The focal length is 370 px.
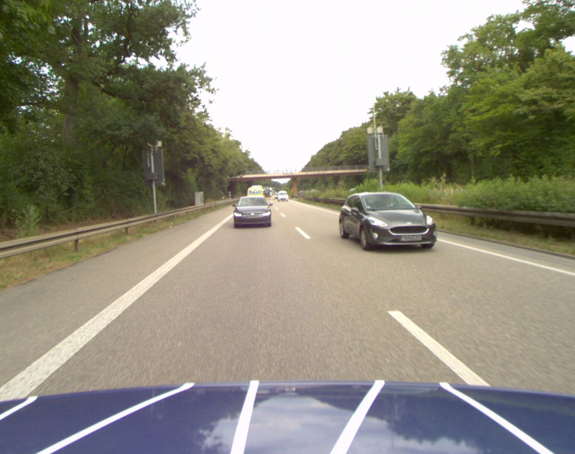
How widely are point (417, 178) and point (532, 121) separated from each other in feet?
87.8

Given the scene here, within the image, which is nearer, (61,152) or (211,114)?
(61,152)

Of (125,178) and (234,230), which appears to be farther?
(125,178)

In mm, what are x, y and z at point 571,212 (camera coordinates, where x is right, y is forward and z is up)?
(5943, 8425, 331)

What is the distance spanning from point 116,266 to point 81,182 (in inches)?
410

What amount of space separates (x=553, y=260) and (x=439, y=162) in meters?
51.1

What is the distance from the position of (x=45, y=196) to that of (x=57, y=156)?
222 centimetres

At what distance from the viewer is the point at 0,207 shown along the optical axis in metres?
11.8

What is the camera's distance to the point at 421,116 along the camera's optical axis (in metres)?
52.1

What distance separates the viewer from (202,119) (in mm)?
36586

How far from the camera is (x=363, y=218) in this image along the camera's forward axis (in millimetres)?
10964

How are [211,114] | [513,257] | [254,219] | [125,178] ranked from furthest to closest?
[211,114] → [125,178] → [254,219] → [513,257]

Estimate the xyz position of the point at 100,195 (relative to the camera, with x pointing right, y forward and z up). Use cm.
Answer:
(-1008, 1893, 169)

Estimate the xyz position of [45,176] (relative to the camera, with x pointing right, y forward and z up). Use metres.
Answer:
(-10.44, 14.85, 2.16)

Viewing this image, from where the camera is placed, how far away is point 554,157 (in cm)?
3312

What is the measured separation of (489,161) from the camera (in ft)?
133

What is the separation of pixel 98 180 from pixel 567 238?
1910cm

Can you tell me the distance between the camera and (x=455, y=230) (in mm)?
12876

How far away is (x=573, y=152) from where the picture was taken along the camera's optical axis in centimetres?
3093

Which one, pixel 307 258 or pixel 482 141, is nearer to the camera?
pixel 307 258

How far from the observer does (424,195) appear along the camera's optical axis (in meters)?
16.9

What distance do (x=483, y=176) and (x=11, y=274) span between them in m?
44.6

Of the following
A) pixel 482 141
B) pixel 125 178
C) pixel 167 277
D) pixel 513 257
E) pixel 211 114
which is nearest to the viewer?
pixel 167 277
